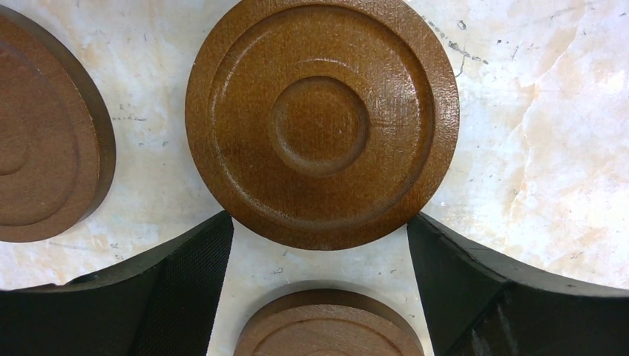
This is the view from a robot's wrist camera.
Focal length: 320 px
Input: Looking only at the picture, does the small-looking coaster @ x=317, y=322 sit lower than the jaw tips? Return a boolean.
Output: True.
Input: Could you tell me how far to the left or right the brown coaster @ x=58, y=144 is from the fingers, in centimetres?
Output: Best guess: 11.7 centimetres to the left.
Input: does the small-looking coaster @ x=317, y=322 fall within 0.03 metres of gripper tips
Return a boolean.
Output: False
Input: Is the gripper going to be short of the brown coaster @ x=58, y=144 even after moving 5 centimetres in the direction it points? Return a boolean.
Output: False
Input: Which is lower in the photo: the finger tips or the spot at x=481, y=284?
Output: In the photo, the spot at x=481, y=284 appears lower than the finger tips.
